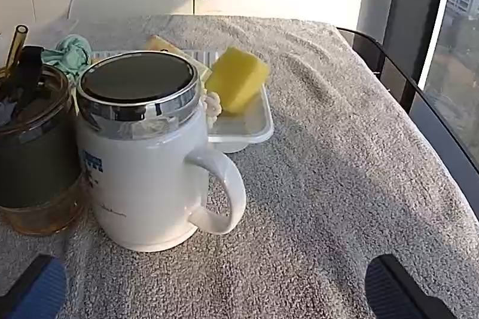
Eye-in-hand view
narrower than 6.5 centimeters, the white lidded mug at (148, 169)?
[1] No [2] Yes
1
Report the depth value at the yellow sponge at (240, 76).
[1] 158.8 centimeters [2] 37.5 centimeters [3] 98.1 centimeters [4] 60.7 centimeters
2
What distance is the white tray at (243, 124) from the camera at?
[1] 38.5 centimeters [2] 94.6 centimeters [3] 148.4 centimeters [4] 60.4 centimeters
1
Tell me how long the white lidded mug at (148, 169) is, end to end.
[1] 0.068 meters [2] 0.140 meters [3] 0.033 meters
2
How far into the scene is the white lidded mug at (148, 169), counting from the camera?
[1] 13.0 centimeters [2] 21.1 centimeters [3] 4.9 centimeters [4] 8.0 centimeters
2
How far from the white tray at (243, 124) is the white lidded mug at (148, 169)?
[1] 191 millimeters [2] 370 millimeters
1
